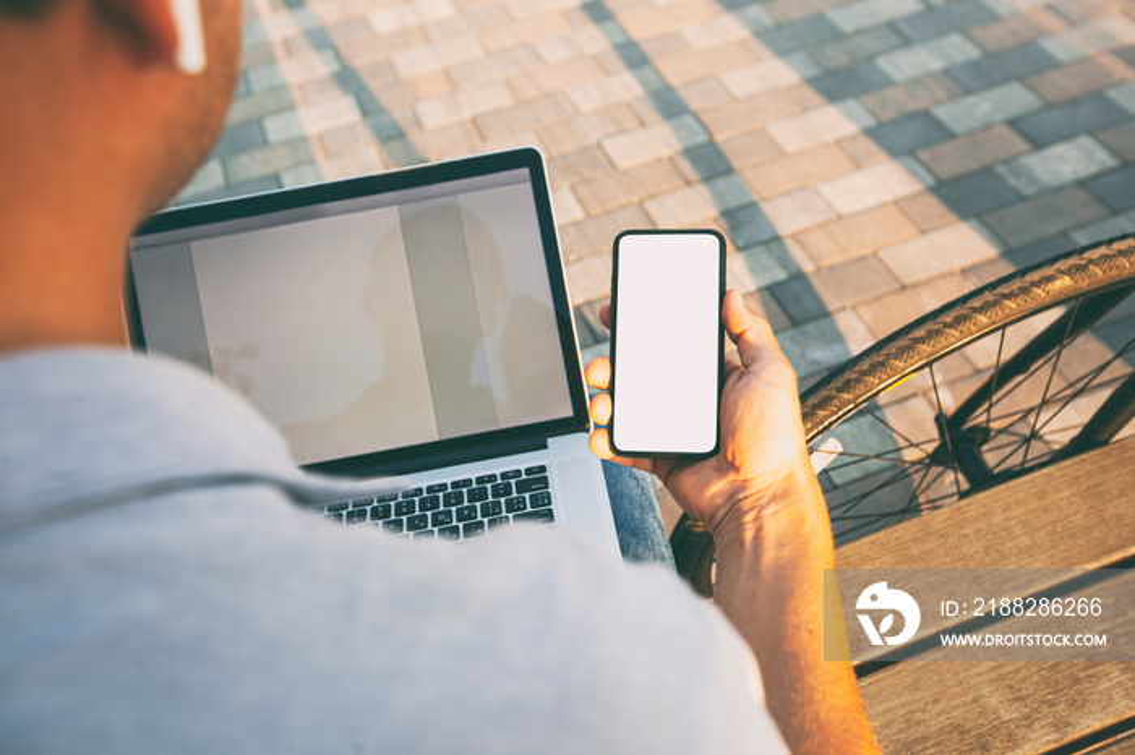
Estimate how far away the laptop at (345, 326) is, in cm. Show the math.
Edge pixels: (131, 341), (577, 341)
Actual size parallel to the image plane ~ 28.8 cm
Size in pixels = 577 - 131 = 446 px
Focal length ~ 1500 px
Distance from the camera = focal length * actual size / size in pixels = 1500 * 28.8 / 446 = 96.9 cm
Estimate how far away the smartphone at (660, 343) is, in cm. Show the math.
Edge pixels: (668, 229), (666, 458)
Actual size parallel to the image plane ~ 14.8 cm
Size in pixels = sqrt((668 - 666)**2 + (458 - 229)**2) = 229 px
Distance from the camera = focal length * actual size / size in pixels = 1500 * 14.8 / 229 = 96.9 cm
